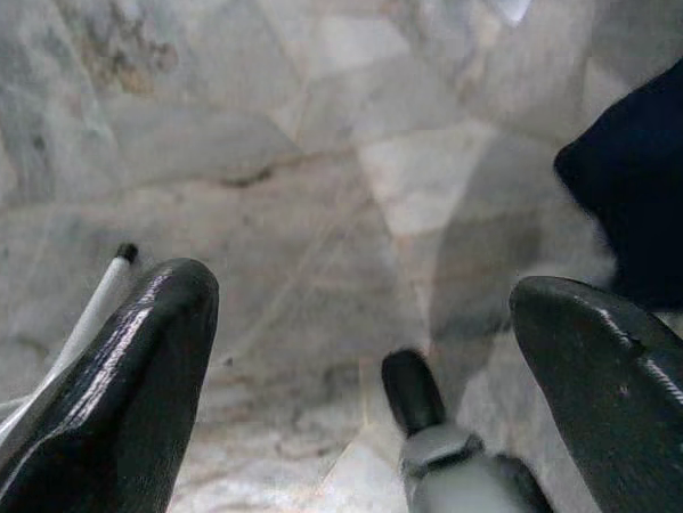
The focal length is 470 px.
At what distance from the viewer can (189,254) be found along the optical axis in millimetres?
700

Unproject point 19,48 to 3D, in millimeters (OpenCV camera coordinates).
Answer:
(-550, -356, 773)

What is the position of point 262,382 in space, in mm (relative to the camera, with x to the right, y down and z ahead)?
(-114, 183, 660)

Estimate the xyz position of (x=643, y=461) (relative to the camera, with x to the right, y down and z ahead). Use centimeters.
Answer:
(4.2, 2.9, 6.3)

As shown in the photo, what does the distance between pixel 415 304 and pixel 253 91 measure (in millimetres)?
422

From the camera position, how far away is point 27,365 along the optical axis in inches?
27.43

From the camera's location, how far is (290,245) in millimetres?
690

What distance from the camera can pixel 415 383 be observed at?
60.6cm

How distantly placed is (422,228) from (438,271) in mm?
69

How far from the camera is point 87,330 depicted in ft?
2.01

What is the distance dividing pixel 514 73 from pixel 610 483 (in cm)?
74.3

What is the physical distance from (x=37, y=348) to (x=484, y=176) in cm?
73.4

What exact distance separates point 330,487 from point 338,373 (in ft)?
0.51

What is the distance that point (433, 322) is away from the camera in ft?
2.15

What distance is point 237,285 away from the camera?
0.69 metres

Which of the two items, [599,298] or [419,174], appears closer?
[599,298]

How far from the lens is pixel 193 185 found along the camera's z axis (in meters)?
0.72

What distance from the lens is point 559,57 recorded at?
0.70 m

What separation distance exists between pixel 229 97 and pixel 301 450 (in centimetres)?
55.2

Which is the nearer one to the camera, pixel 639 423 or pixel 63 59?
pixel 639 423

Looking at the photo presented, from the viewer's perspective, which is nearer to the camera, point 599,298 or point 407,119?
point 599,298
